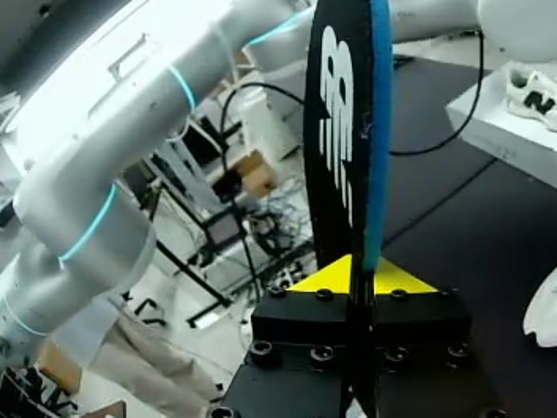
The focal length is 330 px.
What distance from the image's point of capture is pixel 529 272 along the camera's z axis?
0.441 metres

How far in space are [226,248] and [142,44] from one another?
132.2cm

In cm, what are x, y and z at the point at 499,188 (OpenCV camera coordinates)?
(46.0, -2.7, 59.5)

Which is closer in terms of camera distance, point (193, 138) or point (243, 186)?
point (243, 186)

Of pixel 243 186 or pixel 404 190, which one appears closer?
pixel 404 190

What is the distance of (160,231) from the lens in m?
2.482

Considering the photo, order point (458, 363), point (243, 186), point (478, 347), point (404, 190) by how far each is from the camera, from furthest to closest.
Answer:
point (243, 186) → point (404, 190) → point (478, 347) → point (458, 363)

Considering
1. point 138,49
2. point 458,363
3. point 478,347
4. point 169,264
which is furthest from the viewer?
point 169,264

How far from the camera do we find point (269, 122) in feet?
10.341

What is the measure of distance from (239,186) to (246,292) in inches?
32.47

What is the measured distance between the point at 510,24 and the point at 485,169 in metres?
0.551

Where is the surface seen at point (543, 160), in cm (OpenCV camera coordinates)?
(49.4, -7.2, 48.3)

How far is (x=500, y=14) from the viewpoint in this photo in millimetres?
191

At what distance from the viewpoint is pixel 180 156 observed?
2103mm

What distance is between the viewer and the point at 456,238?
1.954 feet

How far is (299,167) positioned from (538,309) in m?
2.670

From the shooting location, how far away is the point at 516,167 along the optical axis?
0.591m

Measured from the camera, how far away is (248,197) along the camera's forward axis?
2578 millimetres

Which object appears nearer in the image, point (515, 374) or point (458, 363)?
point (458, 363)

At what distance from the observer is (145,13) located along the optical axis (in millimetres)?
3911

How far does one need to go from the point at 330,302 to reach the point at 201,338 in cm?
230.1

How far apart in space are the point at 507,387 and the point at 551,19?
1.557 feet

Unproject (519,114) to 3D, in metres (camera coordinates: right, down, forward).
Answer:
(0.613, -0.225, 0.668)
